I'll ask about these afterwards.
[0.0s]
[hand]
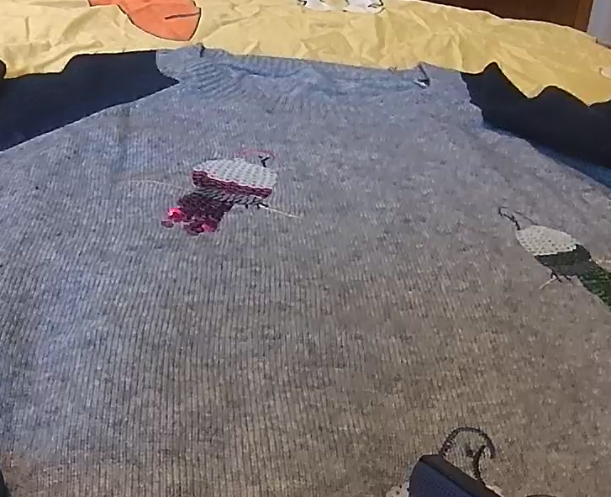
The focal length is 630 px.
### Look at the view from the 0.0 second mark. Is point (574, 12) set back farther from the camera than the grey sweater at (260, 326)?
yes

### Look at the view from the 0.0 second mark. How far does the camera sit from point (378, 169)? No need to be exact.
29 cm

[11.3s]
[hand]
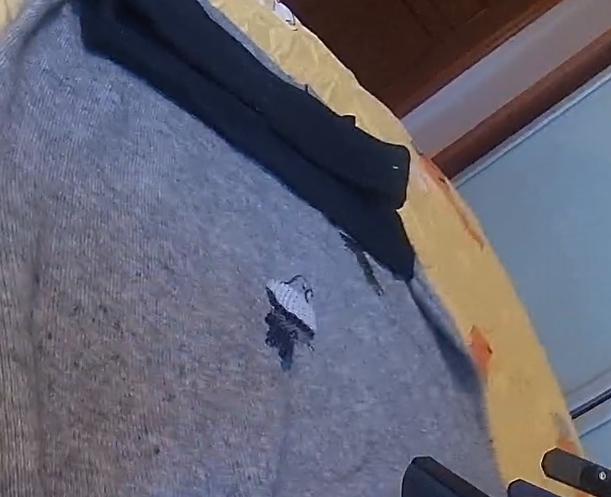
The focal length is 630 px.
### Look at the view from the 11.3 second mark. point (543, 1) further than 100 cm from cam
yes

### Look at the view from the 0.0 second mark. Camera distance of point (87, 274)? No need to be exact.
19 cm

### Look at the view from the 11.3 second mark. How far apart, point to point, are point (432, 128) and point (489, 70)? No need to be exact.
39 cm

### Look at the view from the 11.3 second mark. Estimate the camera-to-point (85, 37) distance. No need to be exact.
28 cm

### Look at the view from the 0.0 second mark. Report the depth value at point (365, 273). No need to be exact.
22 cm

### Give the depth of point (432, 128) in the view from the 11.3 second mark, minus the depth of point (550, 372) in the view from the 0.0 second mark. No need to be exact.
260 cm

